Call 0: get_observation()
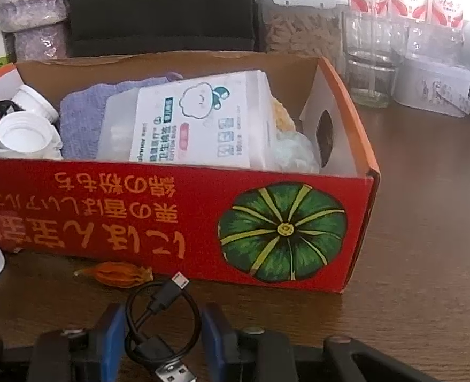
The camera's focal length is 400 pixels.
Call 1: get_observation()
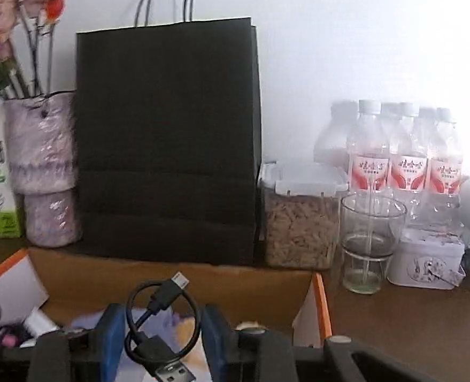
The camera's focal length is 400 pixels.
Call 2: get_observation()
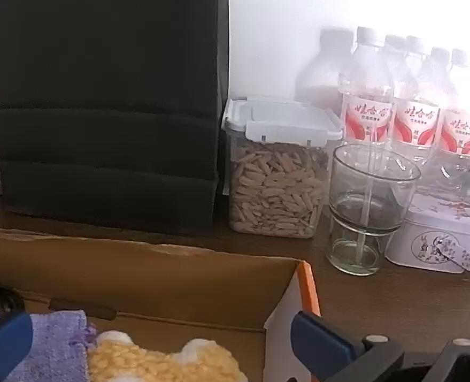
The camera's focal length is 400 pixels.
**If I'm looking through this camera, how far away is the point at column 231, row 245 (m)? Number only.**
0.411

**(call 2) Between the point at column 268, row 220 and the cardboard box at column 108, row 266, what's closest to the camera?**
cardboard box at column 108, row 266

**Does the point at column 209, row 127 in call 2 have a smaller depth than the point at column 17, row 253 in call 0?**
No.

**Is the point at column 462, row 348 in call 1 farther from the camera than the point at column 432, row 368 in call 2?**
Yes.

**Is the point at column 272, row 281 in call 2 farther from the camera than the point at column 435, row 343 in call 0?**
Yes.

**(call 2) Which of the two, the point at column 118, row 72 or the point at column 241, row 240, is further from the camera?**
point at column 241, row 240

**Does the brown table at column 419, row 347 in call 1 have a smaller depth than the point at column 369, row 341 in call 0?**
No.

